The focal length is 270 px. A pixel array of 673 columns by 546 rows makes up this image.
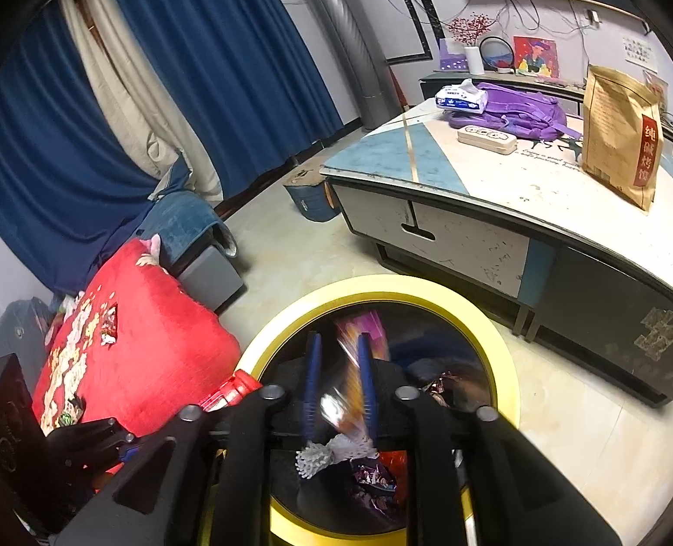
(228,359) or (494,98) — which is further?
(494,98)

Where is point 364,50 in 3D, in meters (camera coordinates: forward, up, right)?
(1.495, 1.694, 0.206)

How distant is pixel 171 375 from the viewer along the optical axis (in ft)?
0.701

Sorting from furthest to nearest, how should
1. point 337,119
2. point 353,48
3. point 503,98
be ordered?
1. point 337,119
2. point 353,48
3. point 503,98

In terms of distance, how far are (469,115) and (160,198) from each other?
161.2 cm

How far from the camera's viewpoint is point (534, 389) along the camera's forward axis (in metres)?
0.490

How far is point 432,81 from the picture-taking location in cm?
126.1

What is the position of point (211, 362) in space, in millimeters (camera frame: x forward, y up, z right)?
(240, -92, -128)

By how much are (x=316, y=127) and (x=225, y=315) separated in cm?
163.6

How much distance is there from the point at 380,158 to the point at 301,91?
5.123 ft

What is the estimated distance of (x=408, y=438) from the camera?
0.063 meters

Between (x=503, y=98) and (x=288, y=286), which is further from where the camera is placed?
(x=288, y=286)

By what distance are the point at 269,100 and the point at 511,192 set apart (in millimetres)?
1862

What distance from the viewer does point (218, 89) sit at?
4.497ft

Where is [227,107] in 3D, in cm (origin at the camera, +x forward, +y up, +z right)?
(147.3, 114.6, -75.4)

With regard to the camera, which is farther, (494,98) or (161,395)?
(494,98)

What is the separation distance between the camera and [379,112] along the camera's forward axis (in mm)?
1893

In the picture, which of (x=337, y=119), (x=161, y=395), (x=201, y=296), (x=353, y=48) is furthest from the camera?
(x=337, y=119)

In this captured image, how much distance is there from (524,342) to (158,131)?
2066mm

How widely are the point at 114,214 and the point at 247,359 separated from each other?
178.0cm

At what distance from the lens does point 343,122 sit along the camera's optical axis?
6.863 feet

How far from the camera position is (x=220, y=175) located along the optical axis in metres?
1.716

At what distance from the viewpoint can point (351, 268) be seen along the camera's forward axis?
41.43 inches
